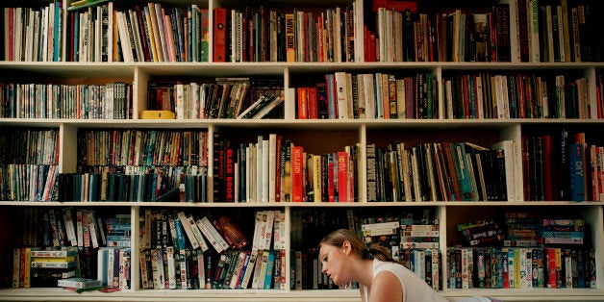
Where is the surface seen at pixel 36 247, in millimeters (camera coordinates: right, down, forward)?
(-1462, 532, 2924)

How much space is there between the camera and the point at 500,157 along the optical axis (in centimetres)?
282

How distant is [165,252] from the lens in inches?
112

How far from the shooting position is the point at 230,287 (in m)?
2.83

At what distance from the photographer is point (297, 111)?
287 cm

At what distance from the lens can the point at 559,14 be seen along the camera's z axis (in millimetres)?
2834

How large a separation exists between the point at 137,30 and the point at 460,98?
1770 mm

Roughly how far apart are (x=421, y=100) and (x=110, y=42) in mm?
1690

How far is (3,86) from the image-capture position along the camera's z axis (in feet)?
9.41

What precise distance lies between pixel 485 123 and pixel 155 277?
6.38ft

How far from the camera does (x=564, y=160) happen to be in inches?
109

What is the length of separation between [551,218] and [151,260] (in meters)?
2.18

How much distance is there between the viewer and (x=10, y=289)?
2.79 m

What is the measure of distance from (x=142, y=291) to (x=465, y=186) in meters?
1.78

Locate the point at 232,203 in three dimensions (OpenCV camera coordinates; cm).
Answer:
(-36, 27, 276)

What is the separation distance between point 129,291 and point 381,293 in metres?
1.48

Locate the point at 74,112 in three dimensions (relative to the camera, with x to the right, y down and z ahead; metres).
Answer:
(-1.24, -0.21, 2.89)

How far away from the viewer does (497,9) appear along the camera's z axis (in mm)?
2869
